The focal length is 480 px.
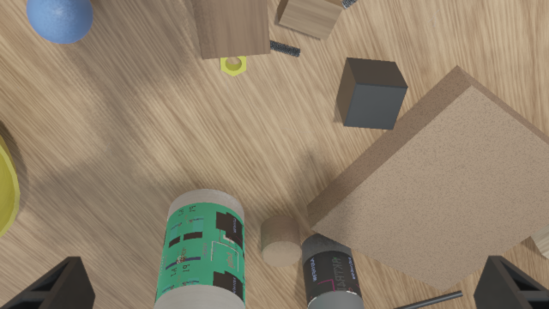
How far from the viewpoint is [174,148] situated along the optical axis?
1.158 feet

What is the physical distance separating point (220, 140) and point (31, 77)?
131 millimetres

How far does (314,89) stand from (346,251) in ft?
0.519

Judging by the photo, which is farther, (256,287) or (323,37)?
(256,287)

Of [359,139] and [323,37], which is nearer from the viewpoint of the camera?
[323,37]

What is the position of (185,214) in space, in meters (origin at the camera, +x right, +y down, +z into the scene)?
(-0.068, 0.045, 0.363)

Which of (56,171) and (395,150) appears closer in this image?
(395,150)

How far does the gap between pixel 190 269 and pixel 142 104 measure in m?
0.116

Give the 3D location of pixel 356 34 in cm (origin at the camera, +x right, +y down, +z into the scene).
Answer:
(5.2, -7.6, 30.3)

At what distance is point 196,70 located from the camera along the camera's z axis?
1.025ft

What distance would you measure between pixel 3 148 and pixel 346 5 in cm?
22.4

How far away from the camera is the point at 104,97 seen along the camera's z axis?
1.054 feet

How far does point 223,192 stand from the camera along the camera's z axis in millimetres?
383

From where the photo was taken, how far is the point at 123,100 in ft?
1.063

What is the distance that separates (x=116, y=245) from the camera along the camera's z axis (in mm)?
418

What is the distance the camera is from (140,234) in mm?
411

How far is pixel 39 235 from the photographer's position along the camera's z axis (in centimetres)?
40.4

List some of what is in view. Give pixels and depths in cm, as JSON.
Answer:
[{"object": "bolt", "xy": [285, 49], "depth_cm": 29.8}, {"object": "ball", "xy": [60, 19], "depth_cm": 25.1}, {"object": "block", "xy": [310, 15], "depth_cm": 27.2}, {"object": "nut", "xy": [233, 68], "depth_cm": 30.7}, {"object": "cylinder", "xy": [280, 241], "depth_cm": 38.2}, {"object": "bottle", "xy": [202, 253], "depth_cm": 33.1}]
